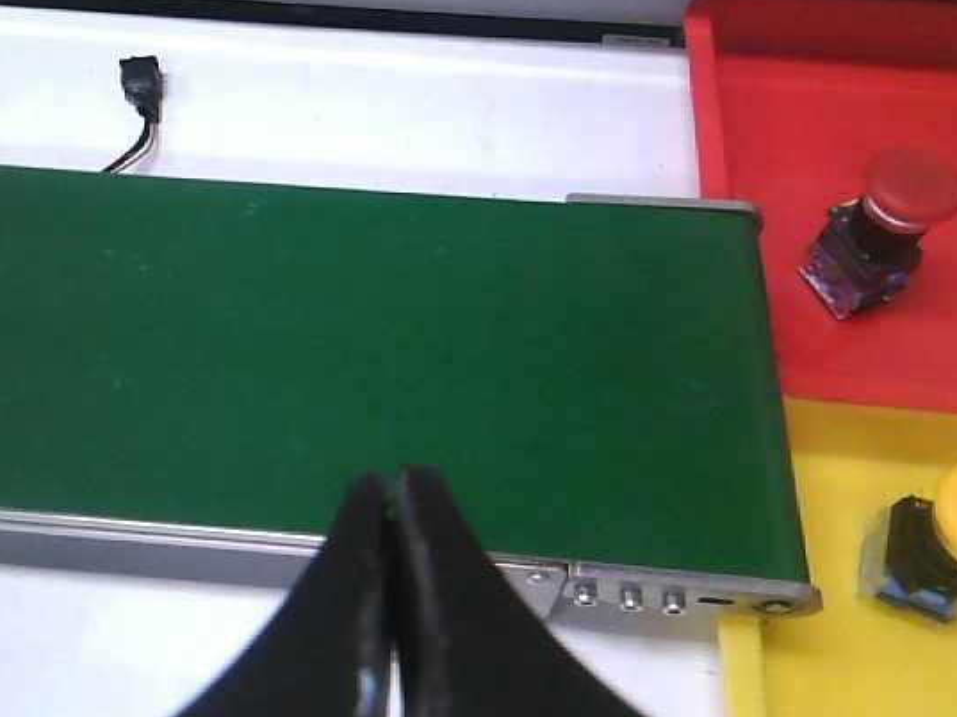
Operator: In the end effector's frame, what displacement reaches the yellow tray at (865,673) in centimetres? Tell me briefly.
Robot: Approximately 17.1 cm right, 17.2 cm down and 16.0 cm forward.
Operator: How far in the gripper's pointing direction does the yellow button at (952,486) lie beyond the fingertips in centimetres? Tell me briefly.
Robot: 15.3 cm ahead.
Operator: How far in front of the tool tip does the red button at (916,188) sit along the approach axis, ignoring sideways offset in centimetres? Tell me briefly.
Robot: About 24.7 cm, forward only.
Operator: Left or right: which way must the jaws travel to line up with the red button at (916,188)? Tell me briefly.
Robot: Hmm, right.
Operator: Align with the yellow button at (952,486): left or right? Answer in a sentence.
Robot: Pretty sure it's right.
